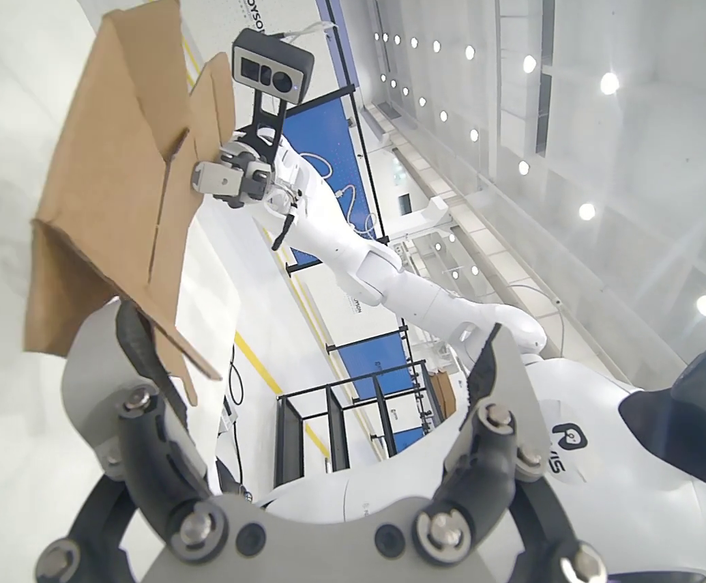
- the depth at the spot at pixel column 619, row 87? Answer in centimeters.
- ~314.7 centimeters
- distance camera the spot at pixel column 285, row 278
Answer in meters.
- ~3.556 meters
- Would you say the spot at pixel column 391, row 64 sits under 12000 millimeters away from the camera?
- Yes
